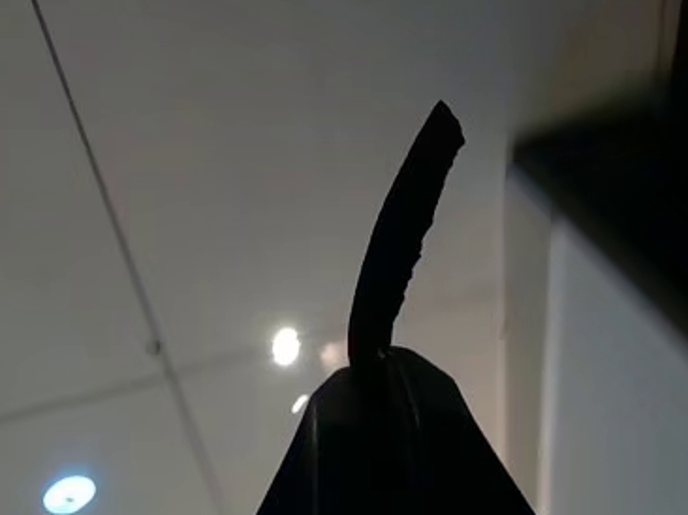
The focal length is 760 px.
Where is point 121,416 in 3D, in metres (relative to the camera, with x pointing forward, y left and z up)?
(0.871, 0.260, -0.185)

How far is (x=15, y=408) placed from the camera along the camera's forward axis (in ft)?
2.741

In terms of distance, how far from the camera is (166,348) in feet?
2.737

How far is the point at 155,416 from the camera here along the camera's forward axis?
0.881m

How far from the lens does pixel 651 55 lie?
33.73 inches

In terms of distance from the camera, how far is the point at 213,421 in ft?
2.958

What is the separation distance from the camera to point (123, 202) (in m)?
0.736

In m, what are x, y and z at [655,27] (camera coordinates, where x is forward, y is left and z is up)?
(0.849, -0.339, 0.251)

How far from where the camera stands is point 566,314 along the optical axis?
0.819 m

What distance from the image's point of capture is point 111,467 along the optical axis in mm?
904

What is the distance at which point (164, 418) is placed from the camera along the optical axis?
885 millimetres

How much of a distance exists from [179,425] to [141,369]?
0.313ft

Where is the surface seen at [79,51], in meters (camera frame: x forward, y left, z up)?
(0.645, 0.227, 0.176)
